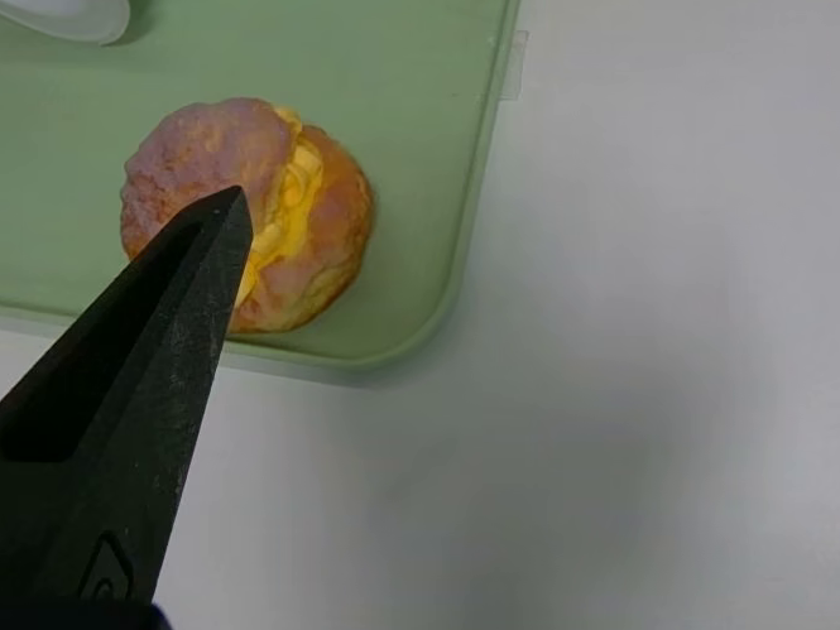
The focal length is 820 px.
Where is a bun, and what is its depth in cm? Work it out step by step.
Location: (233, 143)
Endpoints: (148, 136), (349, 285)
Size in pixels = √((349 − 148)² + (285 − 136)²) = 250 px
Actual size ≈ 7.5 cm
Distance = focal length × actual size / size in pixels = 820 × 7.5 / 250 = 24.6 cm
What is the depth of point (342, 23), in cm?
32.1
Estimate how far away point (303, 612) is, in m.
0.245
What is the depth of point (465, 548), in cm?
24.4
